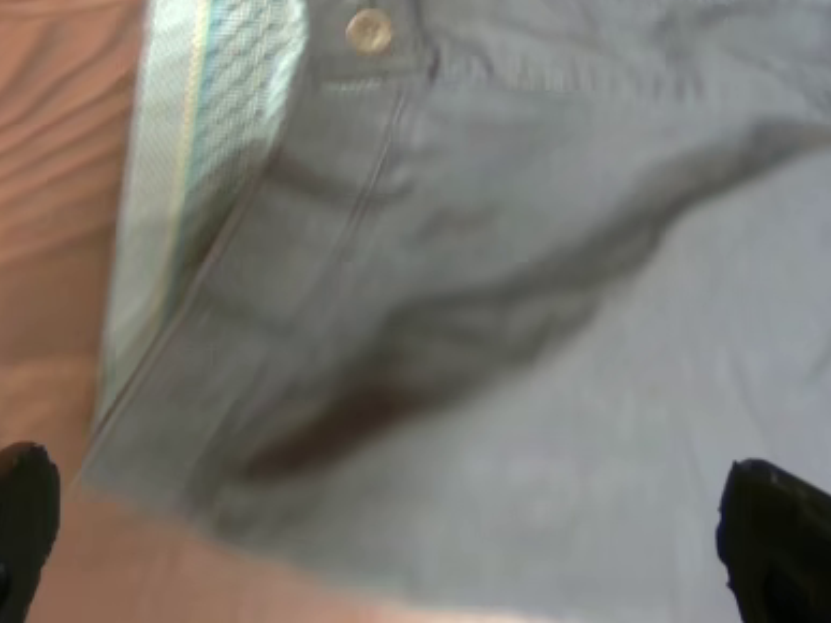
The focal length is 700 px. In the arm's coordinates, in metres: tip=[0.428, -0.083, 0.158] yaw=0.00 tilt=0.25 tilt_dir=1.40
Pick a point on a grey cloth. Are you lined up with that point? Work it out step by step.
Grey cloth: at (651, 235)
Spot straight below the gripper: (372, 231)
Error right in the picture ≈ 0.108 m
Error up in the picture ≈ -0.001 m
Picture right, in the arm's axes = (cos(yaw), sin(yaw)) = (cos(0.00), sin(0.00)) = (1.000, 0.000)
Picture up, in the arm's axes = (-sin(yaw), cos(yaw)) = (0.000, 1.000)
Move = error right * picture right + error up * picture up = 0.108 * (1.000, 0.000) + (-0.001) * (0.000, 1.000) = (0.108, -0.001) m
Target = tip + move = (0.428, -0.083) + (0.108, -0.001) = (0.536, -0.084) m
Distance to move = sqrt(0.108^2 + (-0.001)^2) = 0.108 m
Lined up (within 0.02 m)? 0.108 >= 0.02, so no
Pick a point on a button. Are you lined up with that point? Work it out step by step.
Button: at (370, 29)
Spot straight below the gripper: (372, 231)
Error right in the picture ≈ -0.001 m
Error up in the picture ≈ 0.074 m
Picture right, in the arm's axes = (cos(yaw), sin(yaw)) = (cos(0.00), sin(0.00)) = (1.000, 0.000)
Picture up, in the arm's axes = (-sin(yaw), cos(yaw)) = (0.000, 1.000)
Move = error right * picture right + error up * picture up = -0.001 * (1.000, 0.000) + 0.074 * (0.000, 1.000) = (-0.001, 0.074) m
Target = tip + move = (0.428, -0.083) + (-0.001, 0.074) = (0.427, -0.009) m
Distance to move = sqrt((-0.001)^2 + 0.074^2) = 0.074 m
Lined up (within 0.02 m)? 0.074 >= 0.02, so no
